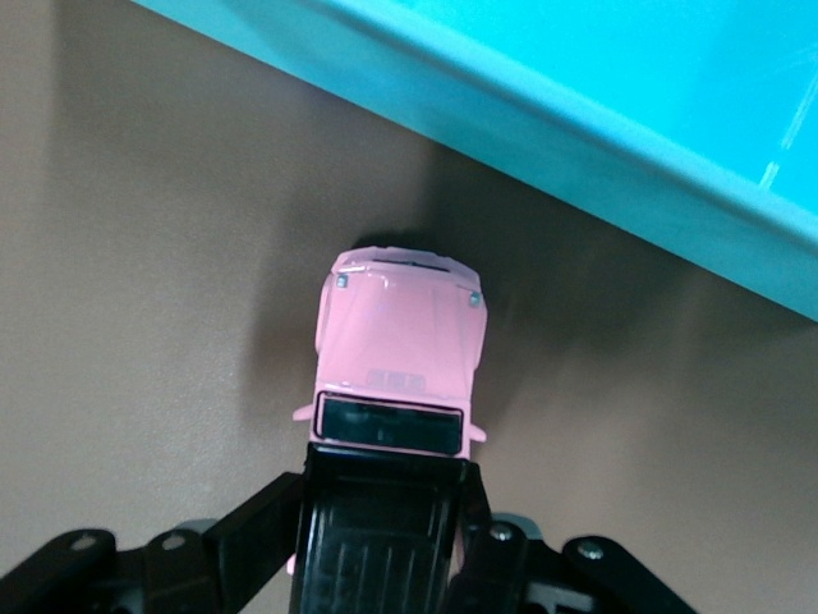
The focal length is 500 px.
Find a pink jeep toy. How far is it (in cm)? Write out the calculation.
Position in the image: (401, 316)
Edge pixels: (387, 447), (408, 249)
Span in the image = sqrt((408 - 387)**2 + (447 - 249)**2) = 199 px
True span ~ 5.9 cm
Depth = focal length * true span / span in the image = 500 * 5.9 / 199 = 14.8 cm
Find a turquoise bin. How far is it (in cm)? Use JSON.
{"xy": [660, 115], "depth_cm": 17.1}
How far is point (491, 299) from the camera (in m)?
0.176
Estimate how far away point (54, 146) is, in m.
0.156
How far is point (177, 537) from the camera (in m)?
0.106
